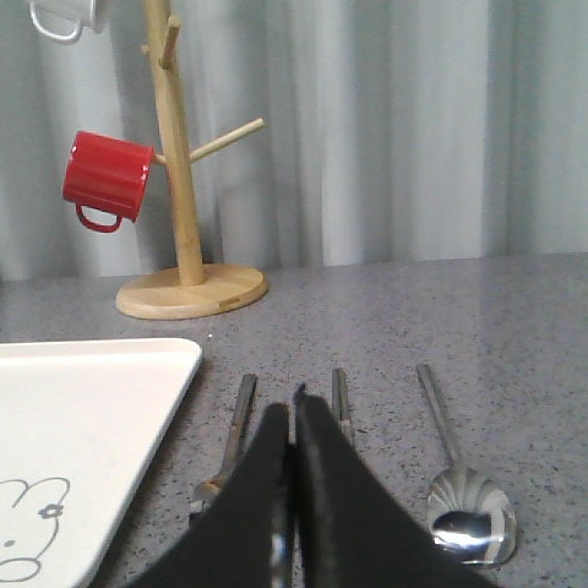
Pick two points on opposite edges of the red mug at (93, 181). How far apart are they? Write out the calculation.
Real span ≈ 6.8 cm
Endpoints: (65, 174), (143, 194)
Span in pixels = √((143 - 65)² + (194 - 174)²) = 81 px
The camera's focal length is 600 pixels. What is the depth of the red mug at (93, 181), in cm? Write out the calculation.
Depth = focal length · real span / span in pixels = 600 · 6.8 / 81 = 50.4 cm
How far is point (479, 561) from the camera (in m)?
0.243
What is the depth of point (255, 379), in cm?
41.4
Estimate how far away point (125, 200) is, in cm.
53.5
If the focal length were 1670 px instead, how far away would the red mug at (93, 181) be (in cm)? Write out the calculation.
Depth = focal length · real span / span in pixels = 1670 · 6.8 / 81 = 140.2 cm
